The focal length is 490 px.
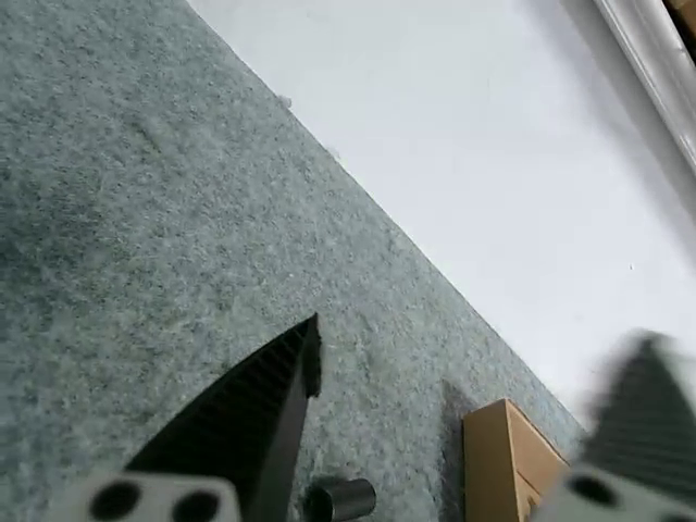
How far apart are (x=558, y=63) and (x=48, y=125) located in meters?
0.39

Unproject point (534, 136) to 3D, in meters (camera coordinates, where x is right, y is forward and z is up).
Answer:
(0.179, 0.466, 0.119)

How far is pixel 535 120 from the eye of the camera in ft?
1.50

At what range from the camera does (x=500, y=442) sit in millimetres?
364

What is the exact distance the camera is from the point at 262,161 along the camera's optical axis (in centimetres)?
37.3

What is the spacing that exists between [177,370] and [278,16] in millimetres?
341

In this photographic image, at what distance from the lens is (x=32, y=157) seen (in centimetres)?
22.2

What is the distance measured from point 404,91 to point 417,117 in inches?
1.12

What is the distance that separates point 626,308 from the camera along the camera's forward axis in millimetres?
579

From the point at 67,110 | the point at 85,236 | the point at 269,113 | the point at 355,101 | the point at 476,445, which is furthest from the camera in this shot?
the point at 355,101

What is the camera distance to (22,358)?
17.7 cm

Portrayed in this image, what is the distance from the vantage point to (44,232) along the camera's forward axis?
20.8 centimetres

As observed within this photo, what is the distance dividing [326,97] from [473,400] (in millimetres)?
316

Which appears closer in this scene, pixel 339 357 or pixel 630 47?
pixel 339 357

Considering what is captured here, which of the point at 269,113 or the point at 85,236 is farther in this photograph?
the point at 269,113

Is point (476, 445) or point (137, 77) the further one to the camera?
point (476, 445)

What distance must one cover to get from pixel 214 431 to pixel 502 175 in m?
0.46

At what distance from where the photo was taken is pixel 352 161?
1.692ft

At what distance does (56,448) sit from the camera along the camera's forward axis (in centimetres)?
17.1

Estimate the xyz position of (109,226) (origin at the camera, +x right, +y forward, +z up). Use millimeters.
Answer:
(-112, 233, 17)

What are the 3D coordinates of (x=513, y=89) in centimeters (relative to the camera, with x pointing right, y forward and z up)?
(15.2, 44.3, 15.5)

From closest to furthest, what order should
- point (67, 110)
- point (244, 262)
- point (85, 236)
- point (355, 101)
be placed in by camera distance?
1. point (85, 236)
2. point (67, 110)
3. point (244, 262)
4. point (355, 101)

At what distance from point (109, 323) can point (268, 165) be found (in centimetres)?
20.0
